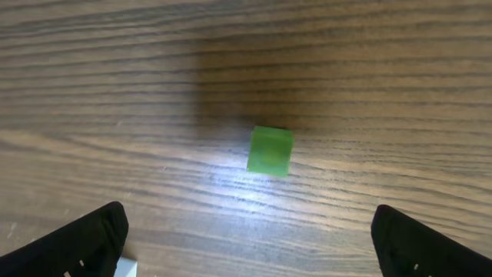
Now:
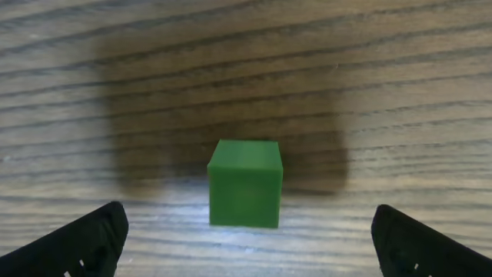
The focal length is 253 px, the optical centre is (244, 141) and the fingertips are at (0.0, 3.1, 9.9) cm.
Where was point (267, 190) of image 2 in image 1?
[282, 152]
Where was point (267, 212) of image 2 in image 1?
[282, 166]
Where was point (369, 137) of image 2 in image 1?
[347, 134]
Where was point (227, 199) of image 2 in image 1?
[260, 155]
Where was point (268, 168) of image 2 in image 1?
[285, 139]
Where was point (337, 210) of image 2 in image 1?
[325, 182]
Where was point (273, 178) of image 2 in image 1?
[287, 146]
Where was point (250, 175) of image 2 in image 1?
[275, 141]
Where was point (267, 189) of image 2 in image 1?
[282, 152]
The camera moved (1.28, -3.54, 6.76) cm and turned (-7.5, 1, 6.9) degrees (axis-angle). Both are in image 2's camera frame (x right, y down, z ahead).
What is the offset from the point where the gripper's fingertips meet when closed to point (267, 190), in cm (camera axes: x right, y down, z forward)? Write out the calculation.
Match in image 1: (282, 152)
Lens distortion: small
Without the rotation = (282, 152) rotated by (7.5, -1, -6.9) degrees = (277, 115)
Parallax in y = 115 - 190 = -75 px
Pixels from centre = 115 - 141 = -26 px
Depth = (focal length * move down - pixels from centre * move ahead) / parallax = (253 * (-3.54) - (-26) * 6.76) / (-75) = (-895.62 - (-175.76)) / (-75) = -719.86 / (-75) = 9.6 cm
Right of the camera = (x - centre x) * depth / focal length = (267 - 244) * 9.6 / 253 = 0.9 cm
Down from the camera = (y - centre y) * depth / focal length = (190 - 141) * 9.6 / 253 = 1.9 cm
Offset = (right, down, depth) - fingertips = (0.9, 1.9, 9.6) - (0.0, 3.1, 9.9) = (0.9, -1.2, -0.3) cm
Would the fingertips close on that exact spot? maybe
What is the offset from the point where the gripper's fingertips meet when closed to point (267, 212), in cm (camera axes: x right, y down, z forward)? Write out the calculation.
Match in image 1: (282, 166)
Lens distortion: small
Without the rotation = (282, 166) rotated by (7.5, -1, -6.9) degrees = (278, 128)
Parallax in y = 128 - 212 = -84 px
Pixels from centre = 128 - 141 = -13 px
Depth = (focal length * move down - pixels from centre * move ahead) / parallax = (253 * (-3.54) - (-13) * 6.76) / (-84) = (-895.62 - (-87.88)) / (-84) = -807.74 / (-84) = 9.6 cm
Right of the camera = (x - centre x) * depth / focal length = (267 - 244) * 9.6 / 253 = 0.9 cm
Down from the camera = (y - centre y) * depth / focal length = (212 - 141) * 9.6 / 253 = 2.7 cm
Offset = (right, down, depth) - fingertips = (0.9, 2.7, 9.6) - (0.0, 3.1, 9.9) = (0.9, -0.4, -0.3) cm
Would the fingertips close on that exact spot? yes
